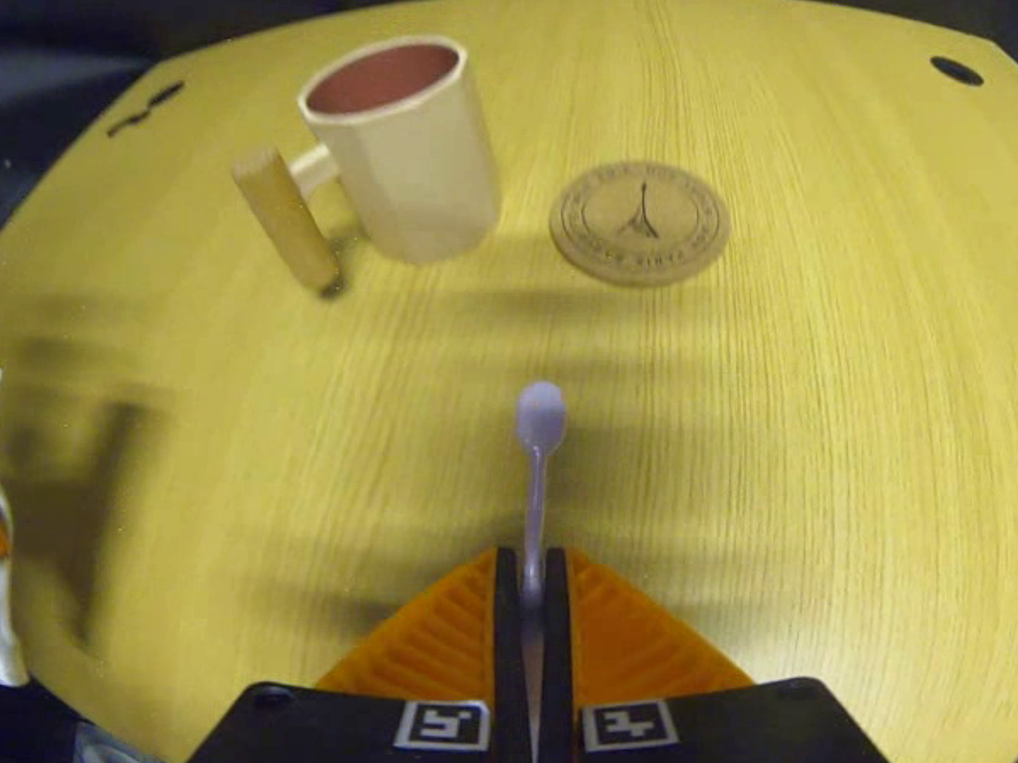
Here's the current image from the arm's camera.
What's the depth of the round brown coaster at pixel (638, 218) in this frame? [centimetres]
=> 26.1 centimetres
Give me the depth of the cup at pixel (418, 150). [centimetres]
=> 20.7 centimetres
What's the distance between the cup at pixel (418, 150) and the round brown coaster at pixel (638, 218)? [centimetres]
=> 11.5 centimetres
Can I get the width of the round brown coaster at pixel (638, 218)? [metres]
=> 0.089 metres
